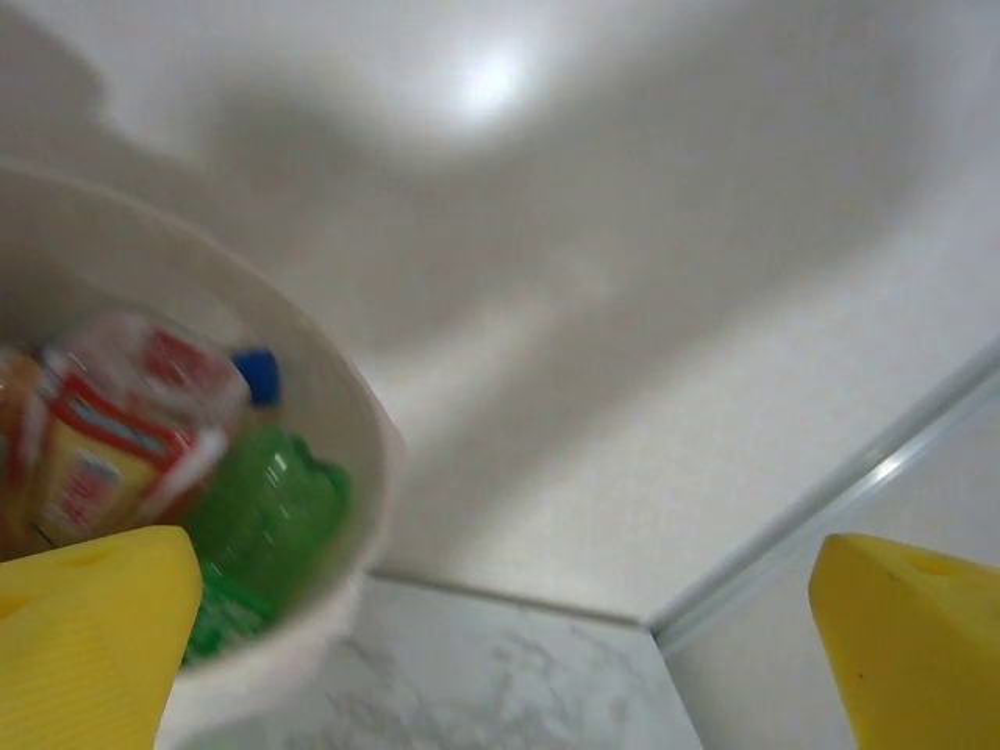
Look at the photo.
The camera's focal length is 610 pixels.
Of the green bottle at pixel 269,514 and the blue cap at pixel 255,363, the one the claw is nearest to is the green bottle.
For the fingertips to be even with the bin at pixel 85,250, the arm must advance 24.1 cm.
To reach the bin at pixel 85,250, the hand has to go left.
